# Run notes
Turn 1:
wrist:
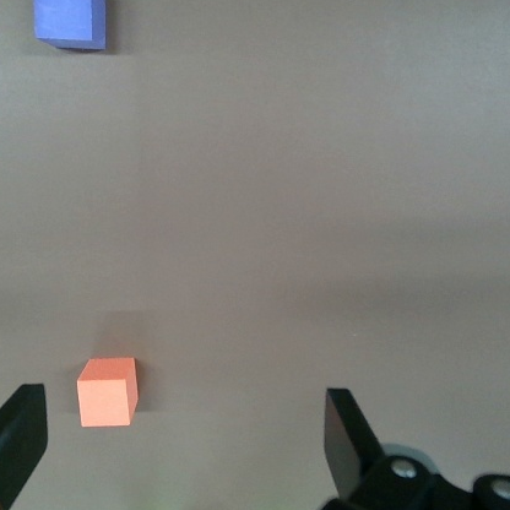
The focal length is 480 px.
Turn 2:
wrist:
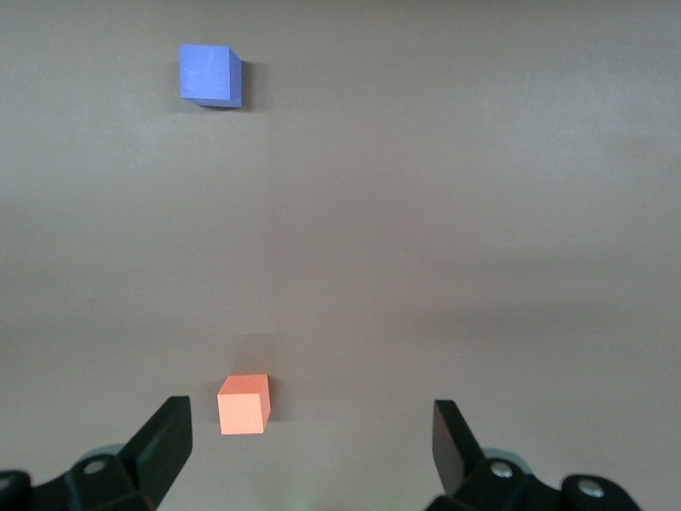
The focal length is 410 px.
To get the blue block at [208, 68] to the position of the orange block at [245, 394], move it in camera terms 2.2 cm to the right, 41.7 cm down and 9.0 cm forward.
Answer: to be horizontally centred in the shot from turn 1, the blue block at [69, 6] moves right.
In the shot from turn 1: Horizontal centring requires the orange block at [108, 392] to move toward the right.
